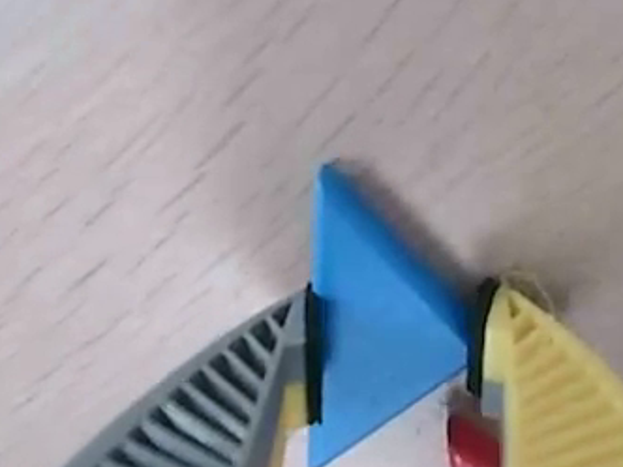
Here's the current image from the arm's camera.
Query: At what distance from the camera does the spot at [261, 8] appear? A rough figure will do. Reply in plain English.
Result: Measured from the camera, the spot at [261, 8] is 0.09 m away.
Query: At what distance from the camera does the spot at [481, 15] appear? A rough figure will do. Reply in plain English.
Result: Measured from the camera, the spot at [481, 15] is 0.09 m away.
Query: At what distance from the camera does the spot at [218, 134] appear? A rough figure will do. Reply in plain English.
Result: Measured from the camera, the spot at [218, 134] is 0.10 m away.
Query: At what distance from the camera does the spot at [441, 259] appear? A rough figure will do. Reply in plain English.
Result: Measured from the camera, the spot at [441, 259] is 0.11 m away.
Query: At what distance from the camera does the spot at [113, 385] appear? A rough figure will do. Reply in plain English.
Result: Measured from the camera, the spot at [113, 385] is 0.12 m away.
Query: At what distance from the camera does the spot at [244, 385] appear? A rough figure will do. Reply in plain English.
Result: Measured from the camera, the spot at [244, 385] is 0.10 m away.
